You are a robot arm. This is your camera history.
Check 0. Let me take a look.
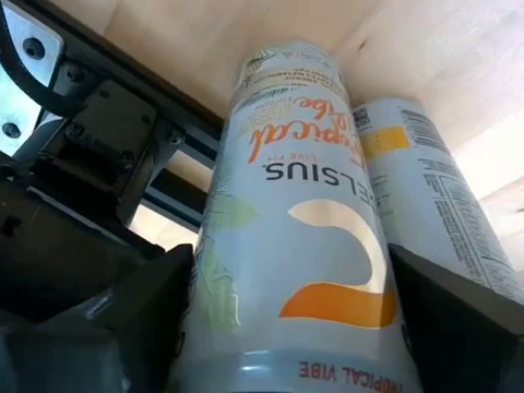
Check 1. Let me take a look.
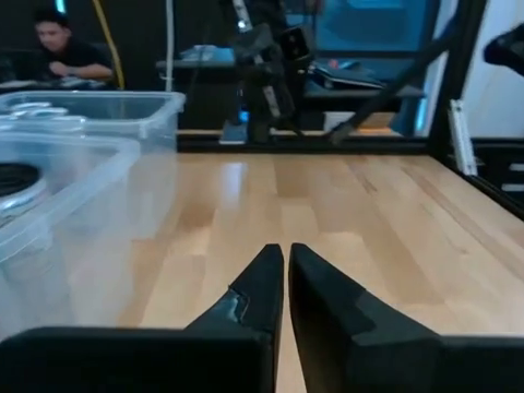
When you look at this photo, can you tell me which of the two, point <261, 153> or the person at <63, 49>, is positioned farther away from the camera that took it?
person at <63, 49>
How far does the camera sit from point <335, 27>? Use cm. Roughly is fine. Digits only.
264
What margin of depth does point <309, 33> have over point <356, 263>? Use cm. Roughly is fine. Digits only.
14
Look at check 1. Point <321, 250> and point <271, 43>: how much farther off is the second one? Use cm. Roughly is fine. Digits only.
9
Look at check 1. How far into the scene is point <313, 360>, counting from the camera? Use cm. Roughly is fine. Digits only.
8
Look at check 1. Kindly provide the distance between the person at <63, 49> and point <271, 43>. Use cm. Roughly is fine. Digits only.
251
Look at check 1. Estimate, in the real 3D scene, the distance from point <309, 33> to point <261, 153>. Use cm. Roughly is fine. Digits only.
26
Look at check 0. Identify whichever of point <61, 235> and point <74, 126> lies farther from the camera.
point <74, 126>
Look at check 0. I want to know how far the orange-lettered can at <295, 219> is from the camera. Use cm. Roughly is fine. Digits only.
9
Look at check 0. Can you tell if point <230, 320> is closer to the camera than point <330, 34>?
yep
